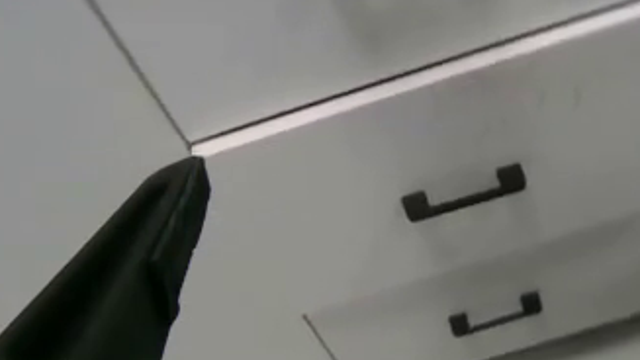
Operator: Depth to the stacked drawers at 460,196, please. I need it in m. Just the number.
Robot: 0.534
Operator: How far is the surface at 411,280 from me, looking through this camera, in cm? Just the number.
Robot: 61.9
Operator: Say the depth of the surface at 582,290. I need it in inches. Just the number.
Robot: 26.3
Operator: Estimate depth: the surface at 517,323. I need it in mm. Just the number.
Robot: 692
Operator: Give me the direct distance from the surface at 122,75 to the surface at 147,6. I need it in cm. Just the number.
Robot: 5.5
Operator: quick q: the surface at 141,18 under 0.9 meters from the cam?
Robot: yes
